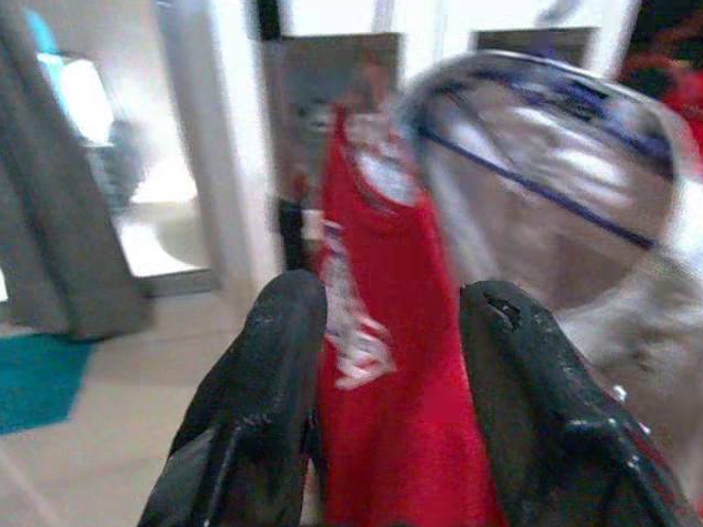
How far off is pixel x=226, y=63 from whoever took this picture (inches)?

29.6

Can you estimate how far pixel x=213, y=375 is from pixel x=562, y=23 (inches)?

39.1

Using depth, how far is pixel x=279, y=355 from pixel x=226, y=63 (inches)?

31.1

What's the distance between pixel x=228, y=113 and pixel x=555, y=328 (inches)?

31.8

I'd like the distance from the camera to pixel x=313, y=318. Report lengths in inches.

3.3

Which is the closer of the two, pixel x=555, y=328 or pixel x=228, y=113?

pixel x=555, y=328

